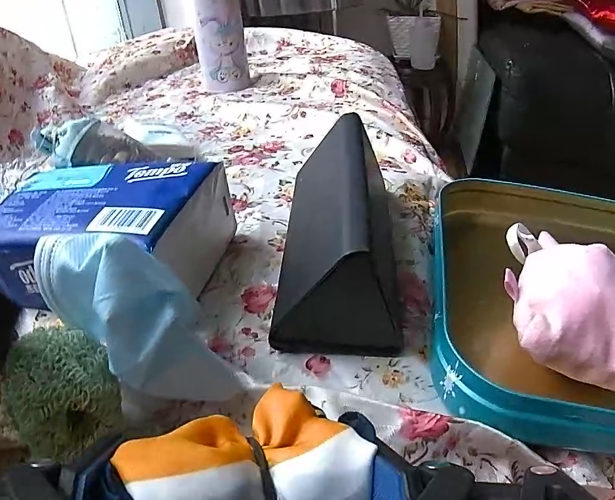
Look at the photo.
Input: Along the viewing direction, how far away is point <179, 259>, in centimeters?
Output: 24 centimeters
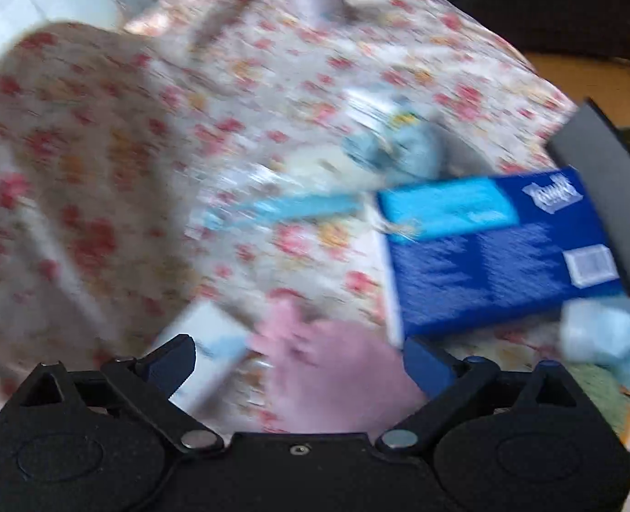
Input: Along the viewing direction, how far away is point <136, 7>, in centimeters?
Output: 83 centimeters
